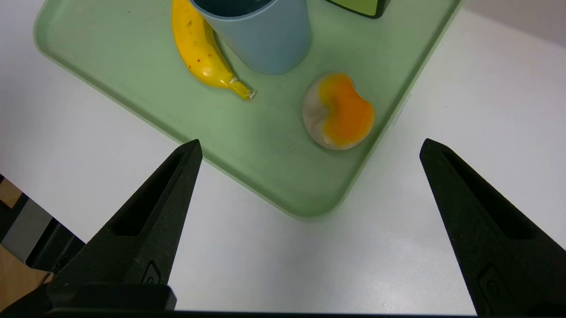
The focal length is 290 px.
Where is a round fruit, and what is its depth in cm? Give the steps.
Pixel: (338, 110)
Opposite edges: (312, 83), (358, 143)
Span in the image = √((358 − 312)² + (143 − 83)²) = 76 px
Physical span ≈ 5.8 cm
Distance = focal length × physical span / span in the image = 290 × 5.8 / 76 = 22.1 cm
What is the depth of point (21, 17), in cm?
33.2
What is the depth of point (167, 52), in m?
0.289
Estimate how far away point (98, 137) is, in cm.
29.8
